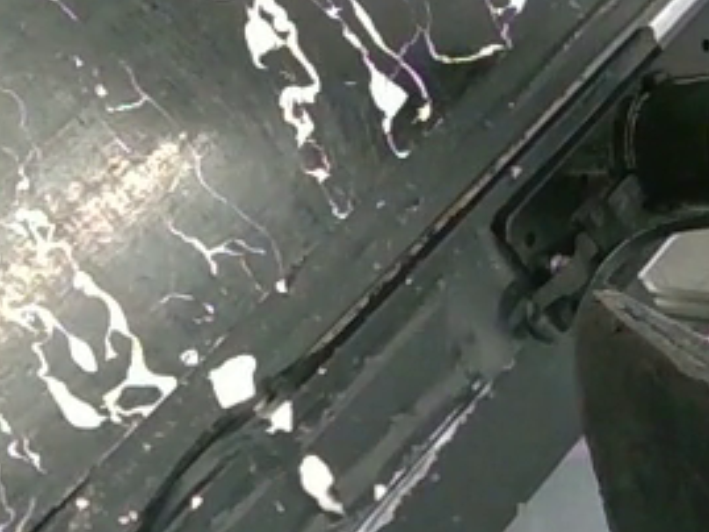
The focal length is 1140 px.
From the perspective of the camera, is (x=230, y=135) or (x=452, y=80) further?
(x=452, y=80)

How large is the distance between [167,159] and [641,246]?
9.21 inches

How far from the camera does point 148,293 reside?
0.425m

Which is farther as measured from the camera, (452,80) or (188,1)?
(452,80)

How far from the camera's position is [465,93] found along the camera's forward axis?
0.494 meters

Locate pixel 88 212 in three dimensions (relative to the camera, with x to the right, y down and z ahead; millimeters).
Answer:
(-98, -20, 410)

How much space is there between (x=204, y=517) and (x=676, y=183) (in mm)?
243

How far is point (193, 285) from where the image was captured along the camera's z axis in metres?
0.434

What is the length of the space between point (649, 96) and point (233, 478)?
0.822 feet

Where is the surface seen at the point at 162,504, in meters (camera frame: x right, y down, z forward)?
(-0.074, 0.090, 0.437)

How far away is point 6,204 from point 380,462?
0.191 m

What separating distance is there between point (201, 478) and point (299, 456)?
42 mm

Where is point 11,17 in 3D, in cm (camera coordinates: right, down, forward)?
(-12.2, -8.8, 39.0)

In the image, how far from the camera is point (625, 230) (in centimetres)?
52.9

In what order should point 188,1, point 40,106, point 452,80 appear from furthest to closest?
point 452,80
point 188,1
point 40,106

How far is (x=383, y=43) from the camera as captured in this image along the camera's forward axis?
0.470 metres

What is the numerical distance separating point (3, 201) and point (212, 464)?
0.431ft

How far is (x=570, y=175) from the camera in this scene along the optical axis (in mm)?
520

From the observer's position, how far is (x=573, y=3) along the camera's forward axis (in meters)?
0.523

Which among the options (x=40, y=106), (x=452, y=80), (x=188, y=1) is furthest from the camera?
(x=452, y=80)

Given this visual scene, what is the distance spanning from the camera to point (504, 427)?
0.512 metres

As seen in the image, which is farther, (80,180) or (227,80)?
(227,80)

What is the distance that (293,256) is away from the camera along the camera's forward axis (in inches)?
17.96
